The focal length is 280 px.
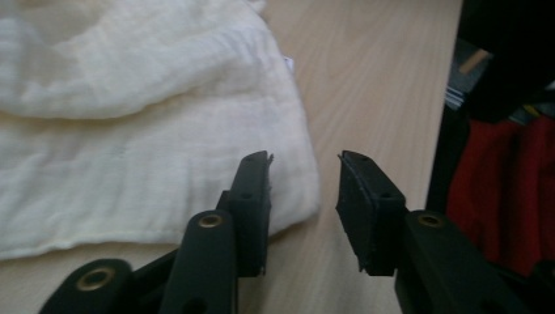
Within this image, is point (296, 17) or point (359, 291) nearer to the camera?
point (359, 291)

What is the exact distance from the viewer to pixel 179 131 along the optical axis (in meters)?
0.130

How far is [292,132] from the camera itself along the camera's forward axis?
13.9 centimetres

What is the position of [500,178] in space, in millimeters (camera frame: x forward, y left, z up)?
(224, -179, -18)

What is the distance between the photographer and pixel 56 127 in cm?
11.5

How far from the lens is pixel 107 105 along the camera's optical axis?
0.365 ft

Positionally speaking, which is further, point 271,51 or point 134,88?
point 271,51

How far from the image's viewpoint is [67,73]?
0.111 m

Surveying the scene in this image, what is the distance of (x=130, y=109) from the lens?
0.117 metres

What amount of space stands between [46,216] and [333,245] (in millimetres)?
110

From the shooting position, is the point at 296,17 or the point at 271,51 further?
the point at 296,17

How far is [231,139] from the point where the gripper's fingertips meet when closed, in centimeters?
4.1

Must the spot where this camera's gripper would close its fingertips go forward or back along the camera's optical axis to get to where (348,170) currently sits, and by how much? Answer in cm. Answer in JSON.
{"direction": "back", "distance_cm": 2.3}

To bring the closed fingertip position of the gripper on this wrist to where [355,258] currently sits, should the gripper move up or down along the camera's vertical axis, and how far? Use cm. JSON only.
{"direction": "down", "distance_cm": 3.6}

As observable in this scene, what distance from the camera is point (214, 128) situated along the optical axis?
0.134m

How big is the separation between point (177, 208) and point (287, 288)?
0.174ft

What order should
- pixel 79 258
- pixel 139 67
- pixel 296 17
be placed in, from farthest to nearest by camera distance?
pixel 296 17 → pixel 139 67 → pixel 79 258

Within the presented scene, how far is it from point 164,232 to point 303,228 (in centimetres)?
5.5

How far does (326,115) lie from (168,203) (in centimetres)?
9.0

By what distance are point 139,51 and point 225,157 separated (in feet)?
0.200

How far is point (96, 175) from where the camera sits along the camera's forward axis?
113 mm

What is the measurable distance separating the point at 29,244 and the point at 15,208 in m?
0.014

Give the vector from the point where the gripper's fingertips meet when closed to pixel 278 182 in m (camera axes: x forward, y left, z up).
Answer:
(0.014, 0.010, -0.005)

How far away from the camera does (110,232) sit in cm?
10.4

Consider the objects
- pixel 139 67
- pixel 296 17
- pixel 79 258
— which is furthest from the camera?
pixel 296 17

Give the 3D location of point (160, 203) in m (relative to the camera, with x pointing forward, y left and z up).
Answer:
(0.113, 0.046, -0.019)

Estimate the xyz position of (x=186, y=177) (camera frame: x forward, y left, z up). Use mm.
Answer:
(120, 38, -9)
